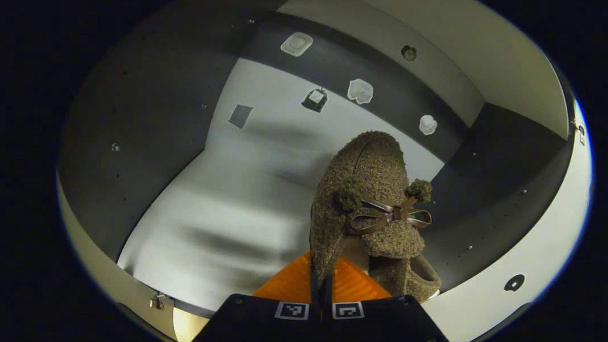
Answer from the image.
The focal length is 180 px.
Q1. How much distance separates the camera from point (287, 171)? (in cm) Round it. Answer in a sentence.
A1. The depth is 33 cm.

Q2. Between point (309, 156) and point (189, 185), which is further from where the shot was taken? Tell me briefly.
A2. point (309, 156)

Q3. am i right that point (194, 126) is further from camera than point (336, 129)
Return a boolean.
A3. False

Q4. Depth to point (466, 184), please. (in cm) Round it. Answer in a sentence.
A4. The camera is 25 cm from point (466, 184).

